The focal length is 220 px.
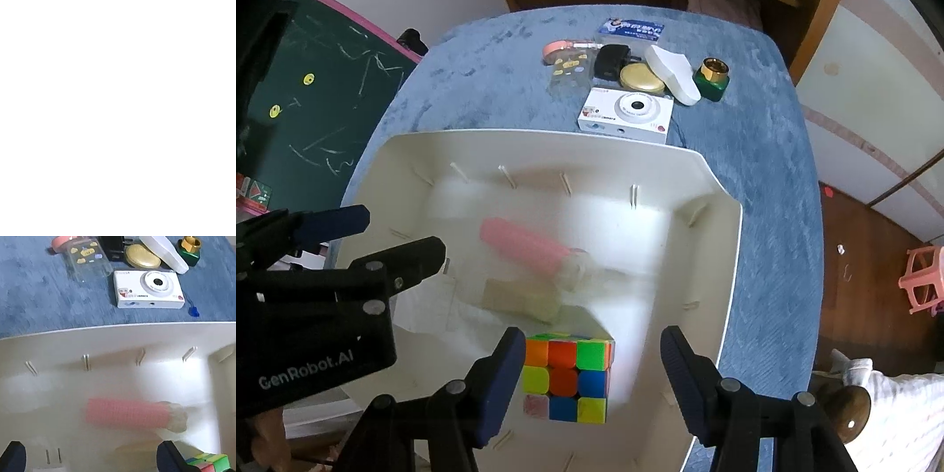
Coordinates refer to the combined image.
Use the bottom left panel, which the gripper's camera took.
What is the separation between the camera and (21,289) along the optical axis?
27.5cm

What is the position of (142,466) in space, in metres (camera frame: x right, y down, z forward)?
(0.029, 0.119, 0.212)

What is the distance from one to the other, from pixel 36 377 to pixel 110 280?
0.165 metres

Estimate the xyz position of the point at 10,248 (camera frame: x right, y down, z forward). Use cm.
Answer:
(-17.0, -18.5, 30.5)

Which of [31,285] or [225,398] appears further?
[31,285]

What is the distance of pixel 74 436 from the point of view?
21.5 cm

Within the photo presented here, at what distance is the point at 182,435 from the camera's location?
0.749ft

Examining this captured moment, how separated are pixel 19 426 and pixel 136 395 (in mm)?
134

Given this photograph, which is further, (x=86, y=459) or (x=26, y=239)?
(x=26, y=239)

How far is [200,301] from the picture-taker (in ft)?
0.978

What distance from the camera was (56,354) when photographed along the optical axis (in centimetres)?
20.1

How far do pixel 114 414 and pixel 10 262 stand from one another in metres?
0.275

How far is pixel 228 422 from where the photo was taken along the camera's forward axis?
238 millimetres

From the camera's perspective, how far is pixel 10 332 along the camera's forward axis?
0.821ft

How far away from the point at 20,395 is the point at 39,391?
0.023m

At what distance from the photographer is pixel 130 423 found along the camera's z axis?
22.6 cm
